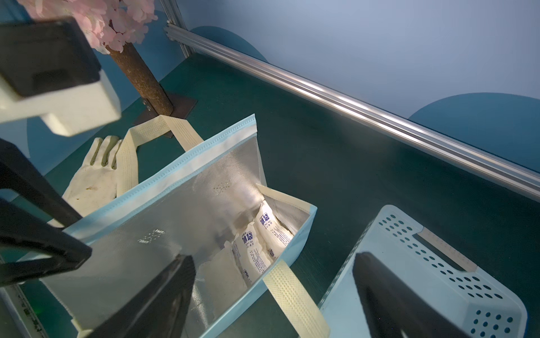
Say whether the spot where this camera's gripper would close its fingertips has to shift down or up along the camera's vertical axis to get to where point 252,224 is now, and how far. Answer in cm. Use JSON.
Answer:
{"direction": "down", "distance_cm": 7.5}

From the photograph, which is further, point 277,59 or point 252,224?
point 277,59

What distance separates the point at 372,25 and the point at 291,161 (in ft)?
1.01

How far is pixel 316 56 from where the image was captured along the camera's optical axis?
18.63 inches

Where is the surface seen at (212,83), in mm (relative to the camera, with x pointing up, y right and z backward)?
(246, -195, -649)

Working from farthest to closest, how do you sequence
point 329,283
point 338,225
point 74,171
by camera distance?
point 74,171 > point 338,225 > point 329,283

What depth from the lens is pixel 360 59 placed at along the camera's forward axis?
0.42 meters

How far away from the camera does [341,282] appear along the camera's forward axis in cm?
35.8

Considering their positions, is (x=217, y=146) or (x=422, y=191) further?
(x=422, y=191)

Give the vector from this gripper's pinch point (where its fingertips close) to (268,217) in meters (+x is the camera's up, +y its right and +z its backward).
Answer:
(-0.058, -0.004, -0.295)

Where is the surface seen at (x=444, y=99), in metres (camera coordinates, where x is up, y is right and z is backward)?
(0.114, 0.353, -0.381)

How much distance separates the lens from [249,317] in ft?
1.12

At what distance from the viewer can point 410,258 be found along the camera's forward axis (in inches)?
14.67

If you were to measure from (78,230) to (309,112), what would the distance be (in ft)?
1.74

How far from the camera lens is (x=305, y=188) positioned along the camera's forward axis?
456mm

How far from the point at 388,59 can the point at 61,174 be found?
0.85 metres

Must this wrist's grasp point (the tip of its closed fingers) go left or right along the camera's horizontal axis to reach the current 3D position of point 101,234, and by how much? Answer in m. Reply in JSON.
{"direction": "left", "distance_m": 0.139}

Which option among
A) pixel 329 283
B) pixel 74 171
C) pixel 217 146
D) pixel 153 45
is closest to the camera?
pixel 217 146

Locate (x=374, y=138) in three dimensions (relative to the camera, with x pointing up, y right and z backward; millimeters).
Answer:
(55, 283, -511)

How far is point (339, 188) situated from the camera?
451mm

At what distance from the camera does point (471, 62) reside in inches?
12.50

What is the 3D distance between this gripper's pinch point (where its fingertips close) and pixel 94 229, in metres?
0.15

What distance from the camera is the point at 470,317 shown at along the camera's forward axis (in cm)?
31.4

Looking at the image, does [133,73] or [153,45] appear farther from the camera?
[153,45]

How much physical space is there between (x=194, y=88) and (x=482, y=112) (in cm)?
73.2

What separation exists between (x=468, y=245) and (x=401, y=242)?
0.483ft

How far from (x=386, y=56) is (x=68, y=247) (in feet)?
1.71
